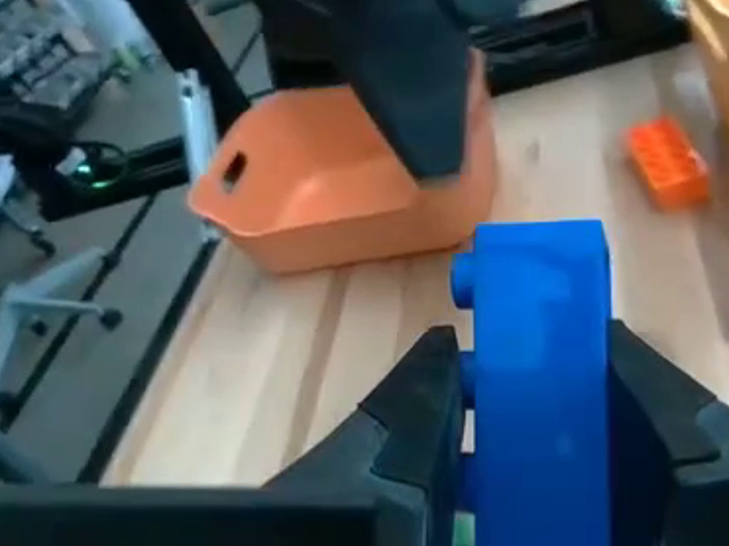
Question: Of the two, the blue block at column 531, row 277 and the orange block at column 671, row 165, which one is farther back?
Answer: the orange block

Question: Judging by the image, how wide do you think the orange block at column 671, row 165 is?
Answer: Around 3.5 cm, I'd say.

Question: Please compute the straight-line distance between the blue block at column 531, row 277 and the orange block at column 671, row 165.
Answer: My estimate is 31.4 cm.

